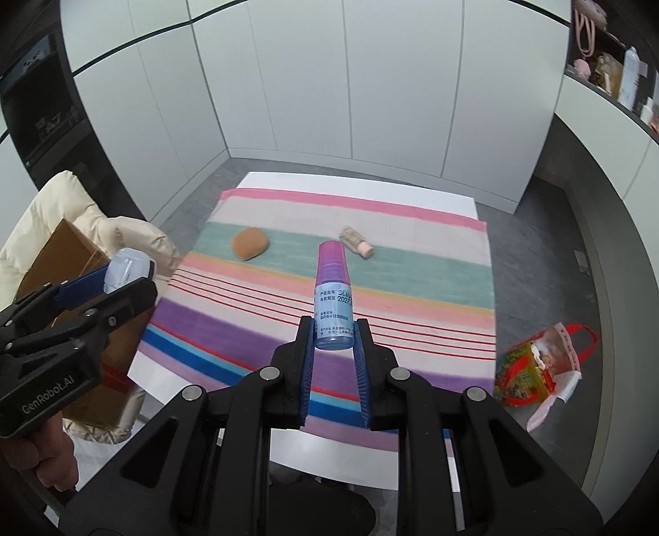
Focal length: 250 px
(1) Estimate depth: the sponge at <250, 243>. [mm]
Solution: Somewhere near 432 millimetres.
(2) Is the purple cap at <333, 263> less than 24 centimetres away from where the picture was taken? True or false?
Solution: true
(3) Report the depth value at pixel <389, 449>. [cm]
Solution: 24 centimetres from the camera.
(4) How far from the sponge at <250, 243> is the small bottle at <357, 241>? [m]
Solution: Estimated: 0.19 metres.
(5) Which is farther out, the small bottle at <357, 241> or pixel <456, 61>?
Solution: Looks like pixel <456, 61>.
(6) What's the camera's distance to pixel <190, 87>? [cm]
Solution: Its depth is about 104 centimetres.
